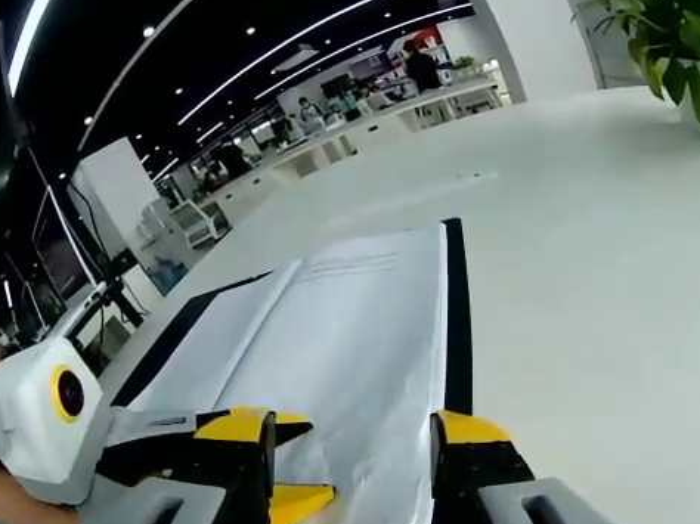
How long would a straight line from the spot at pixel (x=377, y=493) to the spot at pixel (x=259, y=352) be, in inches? 7.0 inches.
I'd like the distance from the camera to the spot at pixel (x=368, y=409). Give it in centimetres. 16.3 centimetres.
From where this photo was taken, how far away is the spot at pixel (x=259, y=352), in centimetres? 26.4 centimetres.
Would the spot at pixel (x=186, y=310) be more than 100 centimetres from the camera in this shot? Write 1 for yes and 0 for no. 0
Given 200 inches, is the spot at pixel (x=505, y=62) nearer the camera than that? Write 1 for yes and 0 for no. 1
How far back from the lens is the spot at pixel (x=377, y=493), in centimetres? 11.5 centimetres.
